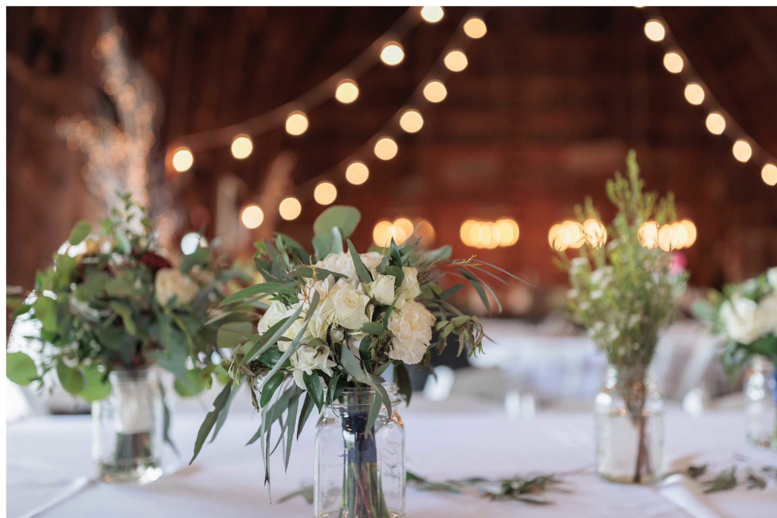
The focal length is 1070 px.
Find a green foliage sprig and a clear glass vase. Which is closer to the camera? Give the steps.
Green foliage sprig: pixel (624, 274), depth: about 136.4 cm
Clear glass vase: pixel (358, 475), depth: about 111.6 cm
Comparison: 111.6 < 136.4
Closer: clear glass vase
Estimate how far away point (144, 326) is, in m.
1.368
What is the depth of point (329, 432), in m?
1.130
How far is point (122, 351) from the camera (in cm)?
138.4
